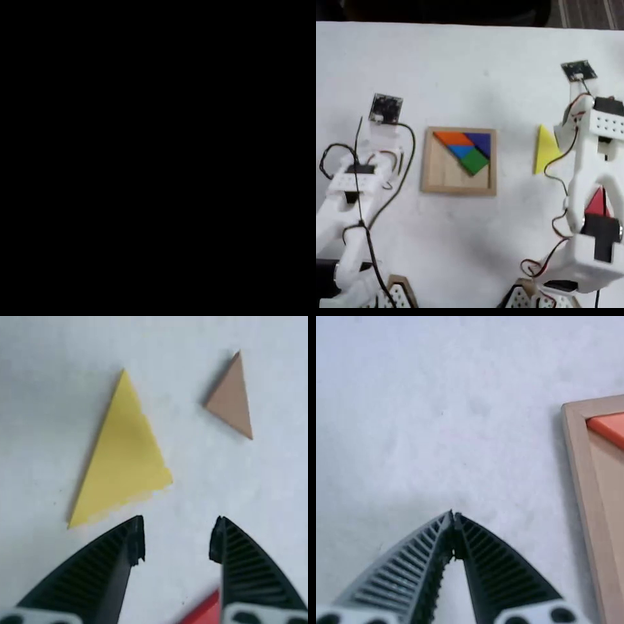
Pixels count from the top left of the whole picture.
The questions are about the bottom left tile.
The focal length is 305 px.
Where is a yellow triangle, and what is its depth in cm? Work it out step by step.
Pixel: (122, 454)
Opposite edges: (94, 448), (172, 476)
Apparent size = √((172 − 94)² + (476 − 448)²) = 83 px
Physical size ≈ 4.5 cm
Depth = focal length × physical size / apparent size = 305 × 4.5 / 83 = 16.5 cm
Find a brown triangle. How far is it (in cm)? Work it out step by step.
Pixel: (233, 395)
Opposite edges: (202, 401), (246, 395)
Apparent size = √((246 − 202)² + (401 − 395)²) = 44 px
Physical size ≈ 2.3 cm
Depth = focal length × physical size / apparent size = 305 × 2.3 / 44 = 15.9 cm
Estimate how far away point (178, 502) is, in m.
0.18
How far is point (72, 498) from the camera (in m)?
0.18
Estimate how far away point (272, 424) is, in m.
0.17
